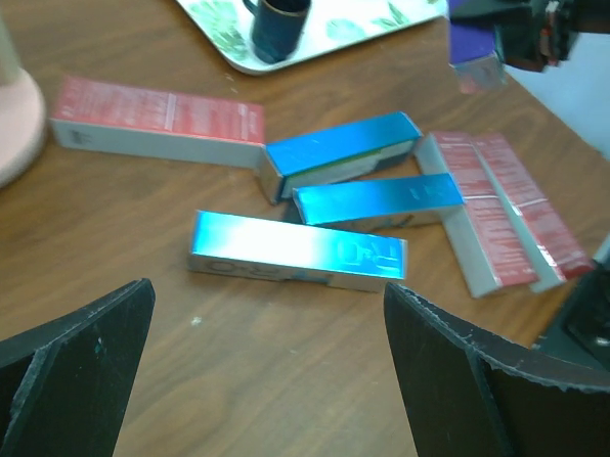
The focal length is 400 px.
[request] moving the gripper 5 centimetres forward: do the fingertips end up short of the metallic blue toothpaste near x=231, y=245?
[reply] yes
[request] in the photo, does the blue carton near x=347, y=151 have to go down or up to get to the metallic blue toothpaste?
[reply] down
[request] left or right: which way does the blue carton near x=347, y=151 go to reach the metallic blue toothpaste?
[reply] left
